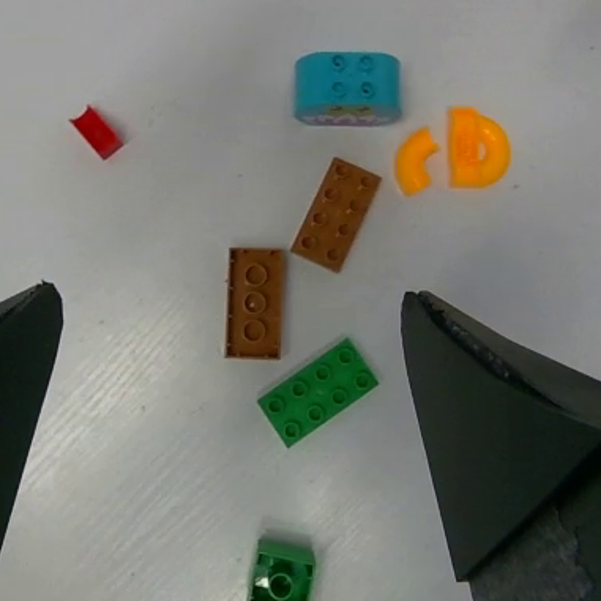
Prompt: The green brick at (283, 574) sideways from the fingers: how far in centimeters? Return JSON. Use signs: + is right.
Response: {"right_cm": 2.2}

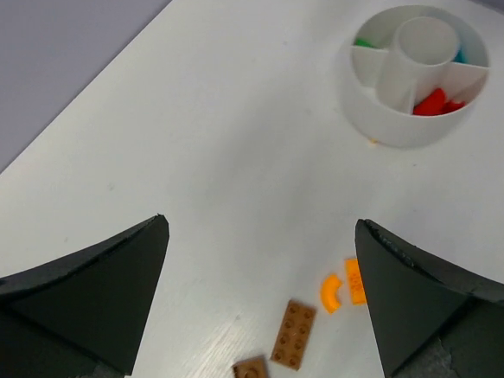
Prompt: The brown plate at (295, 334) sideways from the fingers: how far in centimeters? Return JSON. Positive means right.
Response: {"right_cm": 2.9}

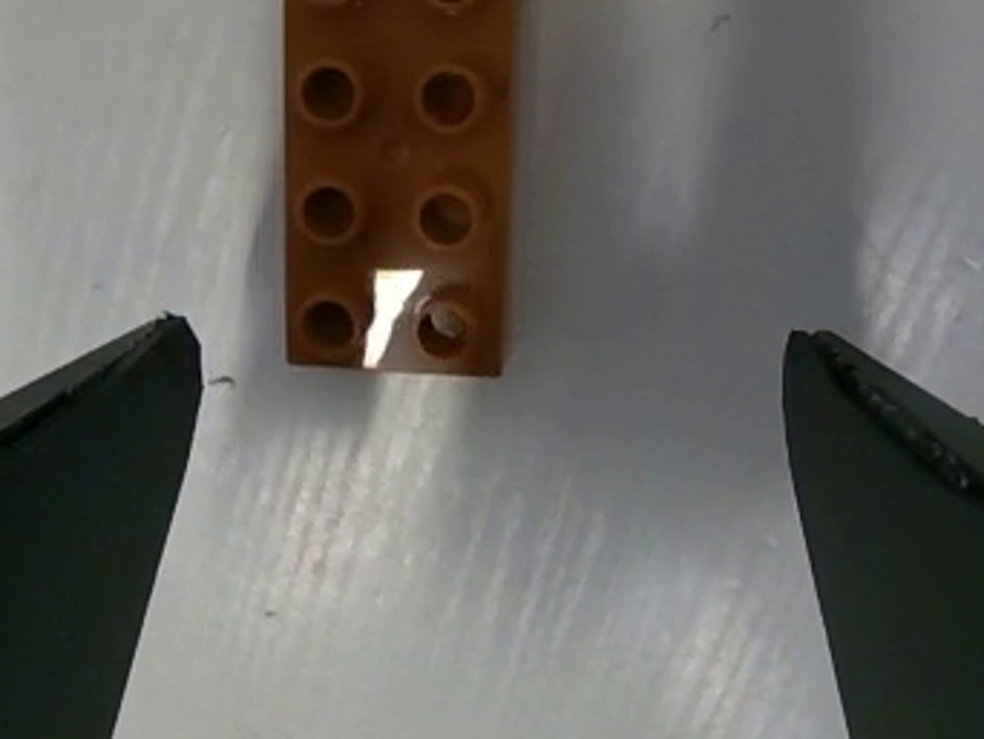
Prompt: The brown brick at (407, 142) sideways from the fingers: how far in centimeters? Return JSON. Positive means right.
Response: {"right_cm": -1.1}

